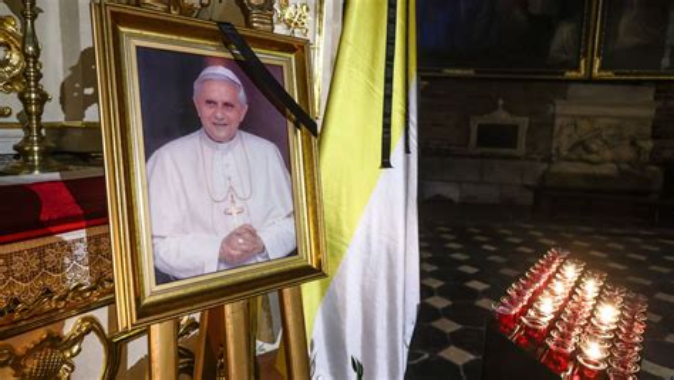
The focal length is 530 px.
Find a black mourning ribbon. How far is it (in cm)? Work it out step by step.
Position in the image: (265, 78)
Endpoints: (218, 23), (314, 135)
Size in the image = sqrt((314 - 218)^2 + (135 - 23)^2) = 148 px
Physical size: about 40.0 cm
Distance = focal length * physical size / size in the image = 530 * 40.0 / 148 = 143.2 cm
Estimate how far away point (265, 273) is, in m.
1.451
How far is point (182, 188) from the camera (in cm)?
132.0
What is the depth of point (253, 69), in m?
1.424
